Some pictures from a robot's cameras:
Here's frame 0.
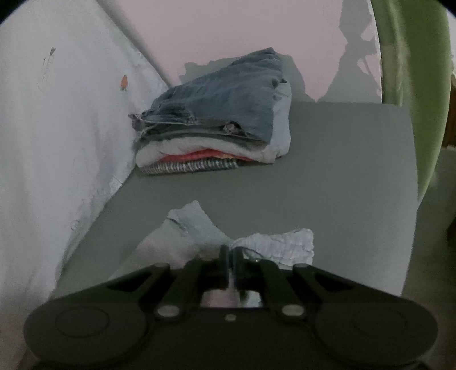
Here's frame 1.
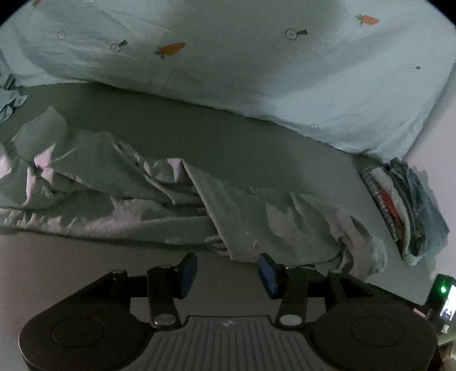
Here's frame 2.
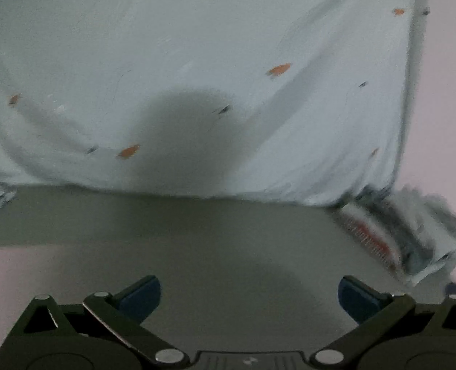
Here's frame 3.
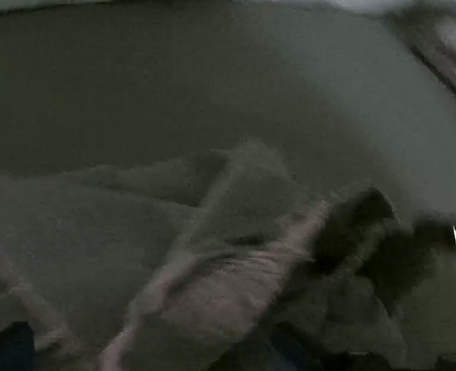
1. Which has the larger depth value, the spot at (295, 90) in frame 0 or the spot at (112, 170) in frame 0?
The spot at (112, 170) in frame 0
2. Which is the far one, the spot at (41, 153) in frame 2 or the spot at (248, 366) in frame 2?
The spot at (41, 153) in frame 2
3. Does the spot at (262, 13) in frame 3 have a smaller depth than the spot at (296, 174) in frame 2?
Yes
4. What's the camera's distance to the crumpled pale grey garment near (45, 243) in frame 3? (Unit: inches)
9.6in
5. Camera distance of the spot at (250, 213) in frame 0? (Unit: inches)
11.9in
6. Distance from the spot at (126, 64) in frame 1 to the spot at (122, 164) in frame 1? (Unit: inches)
11.1in
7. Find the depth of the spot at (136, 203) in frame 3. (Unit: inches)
11.0in
